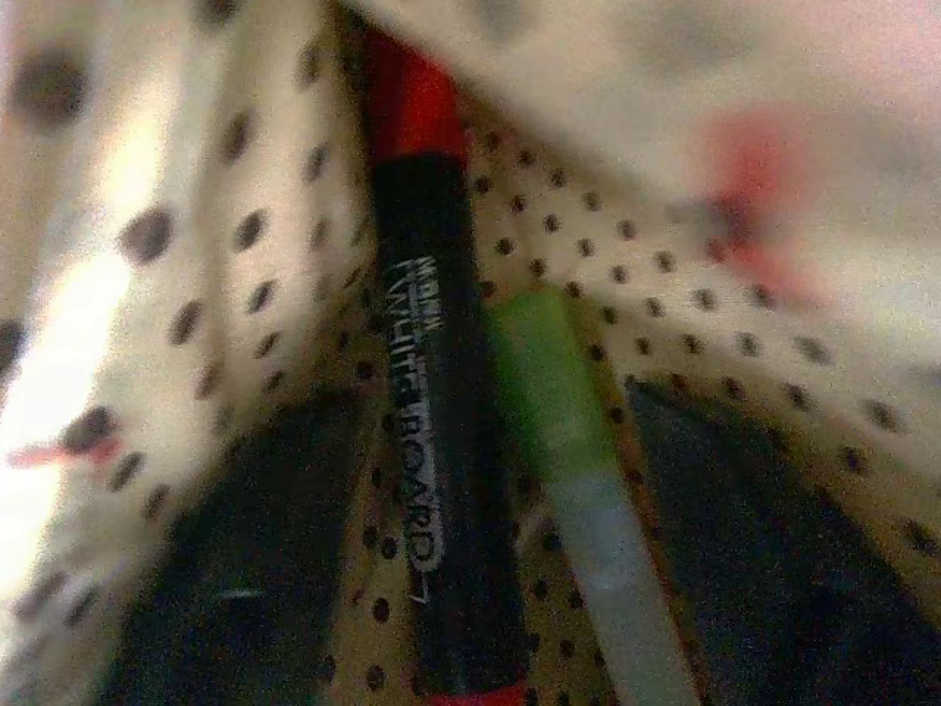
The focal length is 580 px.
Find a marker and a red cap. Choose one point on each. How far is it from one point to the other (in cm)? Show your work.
Marker: at (462, 562), depth ≈ 9.8 cm
Red cap: at (409, 94), depth ≈ 9.5 cm
Gap across the image ≈ 7.9 cm
Depth gap = 9.8 - 9.5 = 0.3 cm
Distance = √(gap across the image² + depth gap²) = √(7.9² + 0.3²) = 7.9 cm
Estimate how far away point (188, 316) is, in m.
0.06
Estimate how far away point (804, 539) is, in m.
0.07
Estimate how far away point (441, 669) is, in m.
0.10
